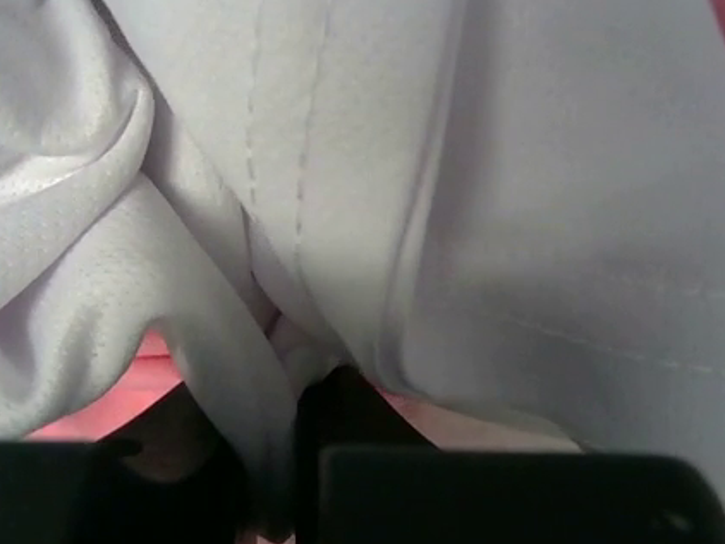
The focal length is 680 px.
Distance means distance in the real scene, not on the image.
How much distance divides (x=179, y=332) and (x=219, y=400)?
0.037 feet

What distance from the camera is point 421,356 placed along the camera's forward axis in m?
0.083

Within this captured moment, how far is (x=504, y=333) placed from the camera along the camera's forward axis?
0.080 metres

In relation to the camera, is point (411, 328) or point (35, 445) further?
point (411, 328)

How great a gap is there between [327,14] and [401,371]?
4.3 cm

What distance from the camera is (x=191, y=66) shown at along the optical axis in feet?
0.235

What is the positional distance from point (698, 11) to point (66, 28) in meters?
0.069

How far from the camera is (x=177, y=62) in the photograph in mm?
72

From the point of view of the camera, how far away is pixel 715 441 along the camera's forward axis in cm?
7.8

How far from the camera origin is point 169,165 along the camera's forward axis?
0.283 feet

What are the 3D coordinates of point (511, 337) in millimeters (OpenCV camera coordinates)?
(17, 8, 80)

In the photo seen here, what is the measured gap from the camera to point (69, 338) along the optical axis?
0.276ft

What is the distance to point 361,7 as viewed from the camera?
0.216ft

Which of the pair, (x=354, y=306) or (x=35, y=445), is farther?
(x=354, y=306)

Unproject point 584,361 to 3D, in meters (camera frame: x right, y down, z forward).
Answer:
(0.026, 0.010, 0.080)

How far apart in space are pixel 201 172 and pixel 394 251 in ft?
0.094

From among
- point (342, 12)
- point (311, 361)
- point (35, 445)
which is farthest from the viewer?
point (311, 361)

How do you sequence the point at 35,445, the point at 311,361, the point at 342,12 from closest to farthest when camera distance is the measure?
the point at 35,445, the point at 342,12, the point at 311,361

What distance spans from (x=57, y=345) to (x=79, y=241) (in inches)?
0.54

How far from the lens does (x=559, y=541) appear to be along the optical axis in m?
0.032

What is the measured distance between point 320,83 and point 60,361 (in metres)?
0.049

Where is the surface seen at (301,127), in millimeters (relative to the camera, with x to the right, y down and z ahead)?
(-7, -15, 71)
